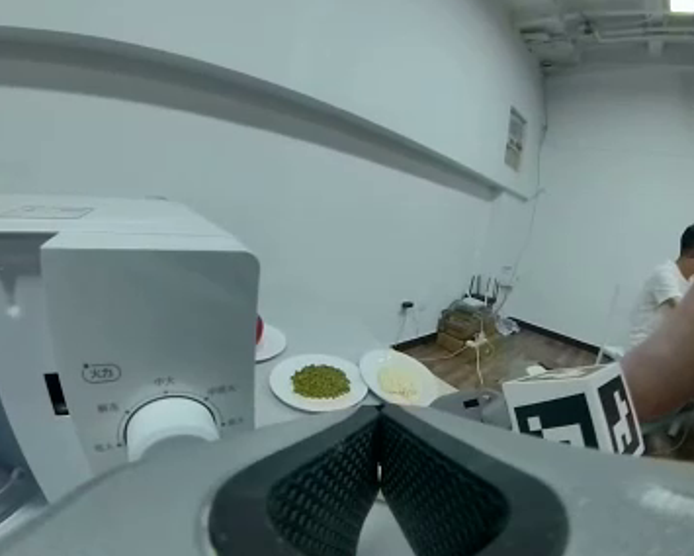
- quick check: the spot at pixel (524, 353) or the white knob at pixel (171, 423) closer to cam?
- The white knob at pixel (171, 423).
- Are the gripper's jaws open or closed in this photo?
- Closed, with the tips touching
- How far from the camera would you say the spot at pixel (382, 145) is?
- 1587 millimetres.
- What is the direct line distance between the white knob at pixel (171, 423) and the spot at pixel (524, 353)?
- 2898 millimetres.
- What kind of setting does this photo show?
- An indoor room with white walls
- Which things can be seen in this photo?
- A white appliance with a knob, plates of food including small green pieces, a black-and-white marker cube, a box with cables, and a person in a white shirt are in view.
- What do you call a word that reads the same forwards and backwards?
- A palindrome
